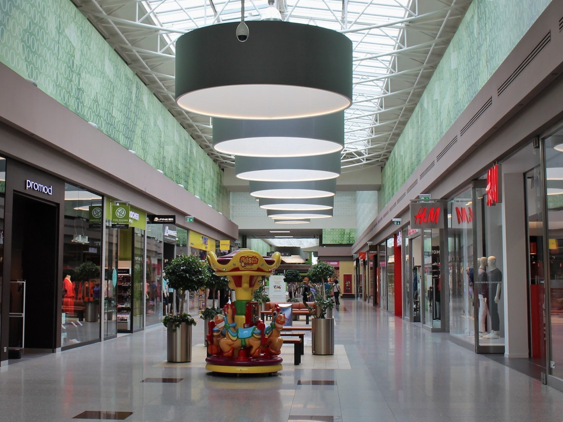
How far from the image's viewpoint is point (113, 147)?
1931 centimetres

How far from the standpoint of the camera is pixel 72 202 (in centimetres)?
1718

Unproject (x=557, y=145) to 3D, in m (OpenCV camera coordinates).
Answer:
(4.10, -0.99, 10.89)

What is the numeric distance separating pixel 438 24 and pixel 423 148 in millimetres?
5253

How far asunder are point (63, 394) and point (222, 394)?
7.11 ft

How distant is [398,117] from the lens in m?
33.4

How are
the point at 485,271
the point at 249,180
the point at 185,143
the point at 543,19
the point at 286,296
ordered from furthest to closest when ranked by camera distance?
the point at 185,143, the point at 286,296, the point at 249,180, the point at 485,271, the point at 543,19

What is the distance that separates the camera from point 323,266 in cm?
2559

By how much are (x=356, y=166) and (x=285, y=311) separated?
26.3 metres

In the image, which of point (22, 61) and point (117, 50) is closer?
point (22, 61)

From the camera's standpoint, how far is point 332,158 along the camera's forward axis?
19.2 metres

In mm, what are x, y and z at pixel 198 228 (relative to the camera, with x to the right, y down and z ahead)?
(-4094, 864, 35397)

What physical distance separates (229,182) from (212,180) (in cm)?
489

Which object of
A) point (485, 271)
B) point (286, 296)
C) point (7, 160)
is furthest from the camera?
point (286, 296)

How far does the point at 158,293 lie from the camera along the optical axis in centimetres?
2597

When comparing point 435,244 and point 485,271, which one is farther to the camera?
point 435,244

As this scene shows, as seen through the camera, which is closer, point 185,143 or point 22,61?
point 22,61

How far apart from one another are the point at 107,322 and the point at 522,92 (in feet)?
42.8

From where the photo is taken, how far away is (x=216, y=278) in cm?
1613

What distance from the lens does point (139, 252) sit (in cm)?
2289

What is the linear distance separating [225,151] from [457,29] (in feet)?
28.9

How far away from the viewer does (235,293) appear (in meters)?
12.3

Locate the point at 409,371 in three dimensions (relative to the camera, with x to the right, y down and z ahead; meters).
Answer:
(2.23, 2.80, 12.83)
